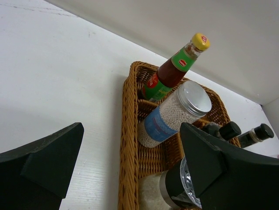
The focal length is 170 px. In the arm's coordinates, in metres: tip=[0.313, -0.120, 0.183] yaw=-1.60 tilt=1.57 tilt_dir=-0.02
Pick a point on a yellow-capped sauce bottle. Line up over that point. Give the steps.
Yellow-capped sauce bottle: at (174, 72)
Spot straight below the gripper: (81, 179)
Gap right in the image: about 0.107 m
Gap up in the image: about 0.178 m
Image right, in the arm's axes = (cos(yaw), sin(yaw)) = (cos(-1.60), sin(-1.60)) = (-0.029, -1.000)
Image up, in the arm's axes = (-sin(yaw), cos(yaw)) = (1.000, -0.029)
Move = gap right * image right + gap up * image up = 0.107 * (-0.029, -1.000) + 0.178 * (1.000, -0.029) = (0.175, -0.112) m
Goal = tip + move = (0.313, -0.120) + (0.175, -0.112) = (0.488, -0.232) m
Length of the move = sqrt(0.175^2 + (-0.112)^2) = 0.208 m
Already lined up (within 0.02 m)? 0.208 >= 0.02, so no
